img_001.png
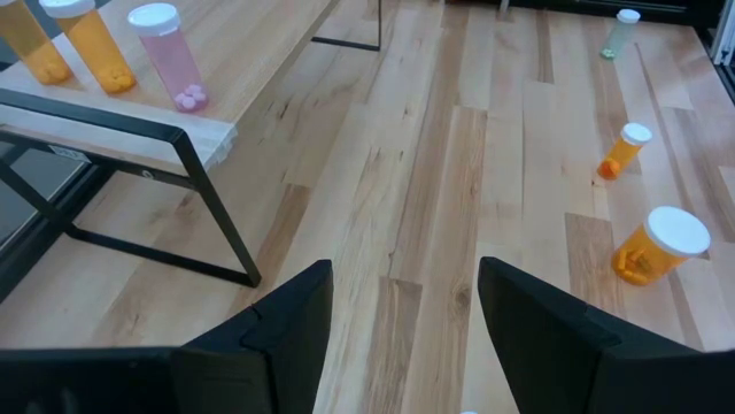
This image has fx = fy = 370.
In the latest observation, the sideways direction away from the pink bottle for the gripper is right.
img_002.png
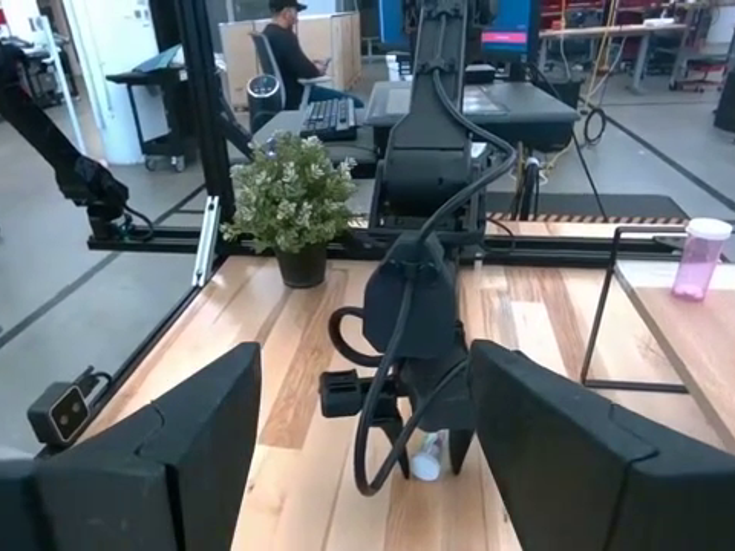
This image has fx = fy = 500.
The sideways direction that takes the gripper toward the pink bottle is right.
